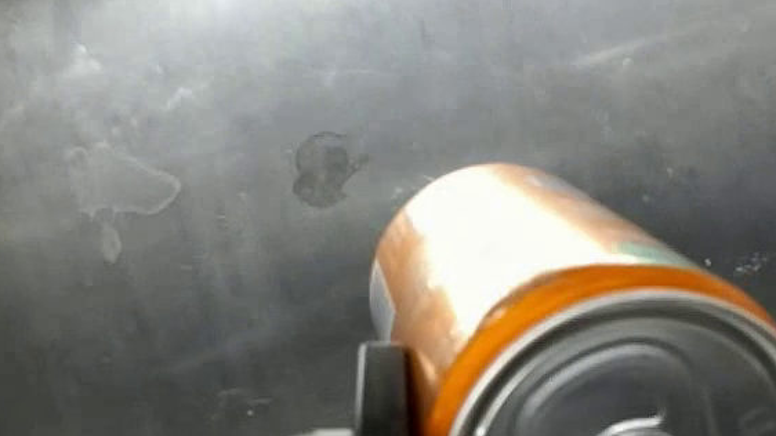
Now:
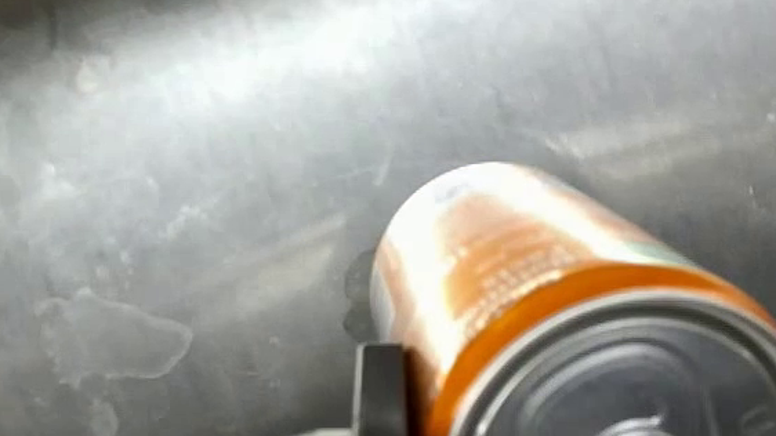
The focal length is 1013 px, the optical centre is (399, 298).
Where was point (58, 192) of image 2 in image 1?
[87, 68]
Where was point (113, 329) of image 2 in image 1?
[122, 175]
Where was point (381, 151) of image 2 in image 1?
[331, 60]
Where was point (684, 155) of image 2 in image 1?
[557, 85]
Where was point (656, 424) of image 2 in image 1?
moved
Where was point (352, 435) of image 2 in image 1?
on the gripper
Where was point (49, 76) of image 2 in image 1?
out of view
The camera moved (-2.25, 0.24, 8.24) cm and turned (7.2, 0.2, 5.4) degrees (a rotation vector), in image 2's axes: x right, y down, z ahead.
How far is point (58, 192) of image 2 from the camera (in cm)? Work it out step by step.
Match in image 1: (87, 68)
Lens distortion: small
Without the rotation = (87, 68) rotated by (-7.2, -0.2, -5.4) degrees = (75, 228)
Disparity in y = 228 − 192 = 36 px
Pixels from centre = 228 − 298 = -70 px
Depth = (focal length × move down − pixels from centre × move ahead) / disparity = (1013 × 0.24 − (-70) × 8.24) / 36 = (243.12 − (-576.8)) / 36 = 819.92 / 36 = 22.8 cm
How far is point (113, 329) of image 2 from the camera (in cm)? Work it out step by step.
Match in image 1: (122, 175)
Lens distortion: small
Without the rotation = (122, 175) rotated by (-7.2, -0.2, -5.4) degrees = (115, 329)
Disparity in x = 115 − 113 = 2 px, too small to triangulate
Depth by eye ≈ 23.2 cm
